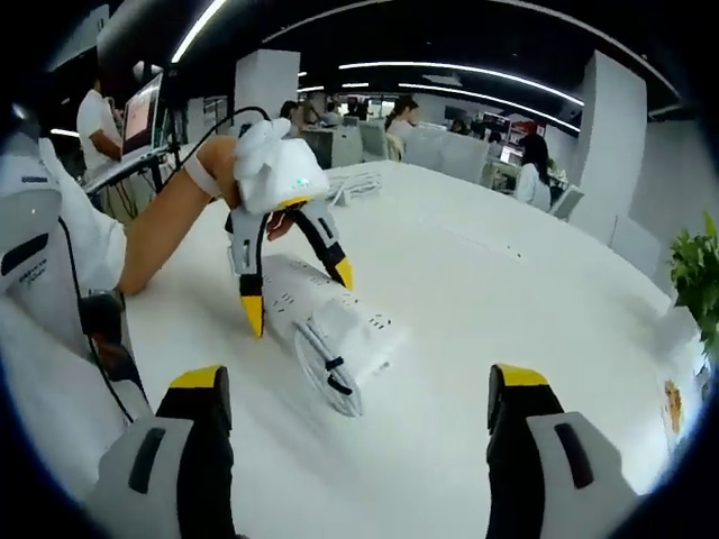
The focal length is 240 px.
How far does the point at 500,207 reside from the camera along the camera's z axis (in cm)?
67.6

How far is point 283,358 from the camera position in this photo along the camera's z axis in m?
0.22

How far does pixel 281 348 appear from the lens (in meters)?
0.23

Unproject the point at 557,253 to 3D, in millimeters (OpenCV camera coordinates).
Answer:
(511, -40, 449)

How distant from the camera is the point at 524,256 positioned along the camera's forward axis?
0.42 m

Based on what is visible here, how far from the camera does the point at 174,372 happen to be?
17.9cm

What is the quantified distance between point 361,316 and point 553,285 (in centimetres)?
38.0

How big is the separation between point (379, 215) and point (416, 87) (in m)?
5.04

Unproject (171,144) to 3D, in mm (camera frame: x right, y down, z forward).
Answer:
(-1254, -837, 1056)

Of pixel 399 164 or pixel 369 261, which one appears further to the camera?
pixel 399 164

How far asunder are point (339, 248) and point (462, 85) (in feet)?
17.33

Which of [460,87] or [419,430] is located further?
[460,87]

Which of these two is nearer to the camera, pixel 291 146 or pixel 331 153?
pixel 291 146

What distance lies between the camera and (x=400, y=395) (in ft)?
0.63

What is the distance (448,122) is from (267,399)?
16.903 ft

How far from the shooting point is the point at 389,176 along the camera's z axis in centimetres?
82.3

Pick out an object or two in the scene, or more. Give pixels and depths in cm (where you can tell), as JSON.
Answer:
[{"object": "strip", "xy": [303, 298], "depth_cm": 25.0}, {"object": "charger", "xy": [351, 334]}]

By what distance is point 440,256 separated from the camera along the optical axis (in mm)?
390
